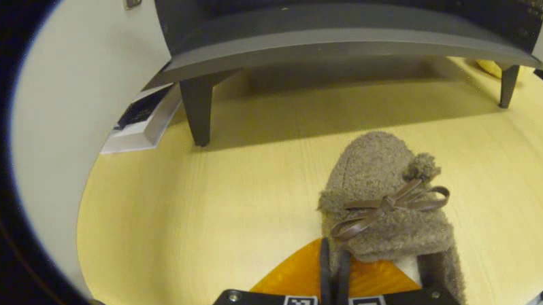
Tell me how far it is between pixel (397,129) and the shoe cabinet at (334,37).
1) 8.5cm
2) 14.8cm
2

Tell me how far it is between pixel (295,35) and pixel (376,77).
1) 33.9cm
2) 12.5cm
3) 20.6cm
3

Tell me how far it is between pixel (438,26) and pixel (248,73).
1) 32.5cm
2) 19.8cm
3) 12.1cm
4) 53.2cm
1

Tell me how far it is between pixel (303,206) and pixel (284,282).
1) 17.2cm
2) 10.9cm
3) 43.2cm
4) 27.3cm
2

